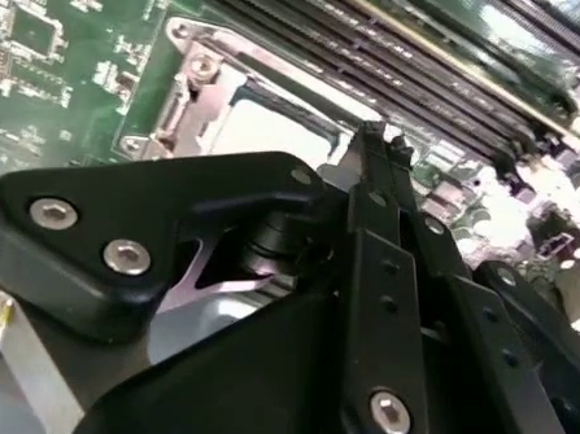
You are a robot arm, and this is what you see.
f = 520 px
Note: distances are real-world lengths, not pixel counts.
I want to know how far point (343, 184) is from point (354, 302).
Around 53 millimeters
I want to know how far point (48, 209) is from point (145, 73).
Around 127 millimeters
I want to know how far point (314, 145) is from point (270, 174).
Around 86 millimeters
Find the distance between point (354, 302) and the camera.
Around 79 millimeters
